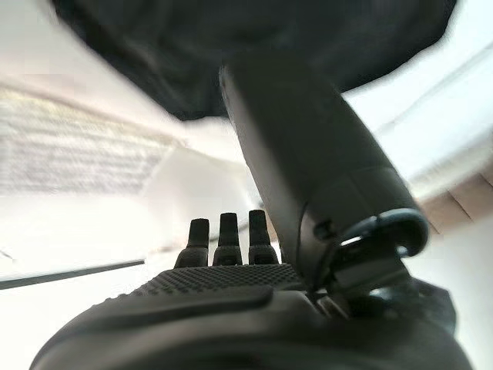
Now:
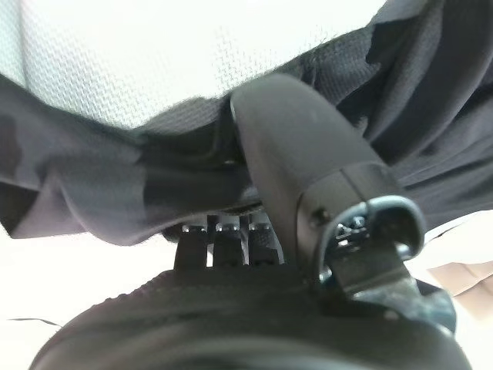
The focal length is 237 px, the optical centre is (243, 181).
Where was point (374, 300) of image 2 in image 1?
moved
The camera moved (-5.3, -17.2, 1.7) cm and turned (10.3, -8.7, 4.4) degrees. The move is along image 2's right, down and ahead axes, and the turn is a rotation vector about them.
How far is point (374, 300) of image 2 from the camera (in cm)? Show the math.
Match in image 1: it moved, so can't triangulate
Depth ≈ 5.1 cm
